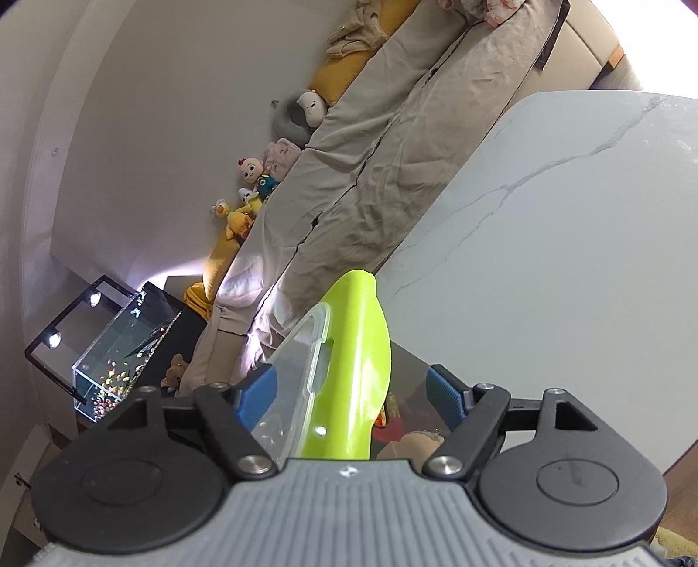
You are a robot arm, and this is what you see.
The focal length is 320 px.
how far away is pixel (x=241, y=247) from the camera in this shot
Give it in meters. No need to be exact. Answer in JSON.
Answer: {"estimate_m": 1.7}
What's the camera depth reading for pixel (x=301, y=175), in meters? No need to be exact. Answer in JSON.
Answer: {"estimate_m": 1.5}
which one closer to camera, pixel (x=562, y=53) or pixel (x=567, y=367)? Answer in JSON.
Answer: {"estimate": "pixel (x=567, y=367)"}
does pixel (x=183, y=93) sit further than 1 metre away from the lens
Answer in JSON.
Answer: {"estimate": true}
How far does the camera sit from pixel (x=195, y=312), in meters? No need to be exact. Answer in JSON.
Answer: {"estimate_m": 2.0}
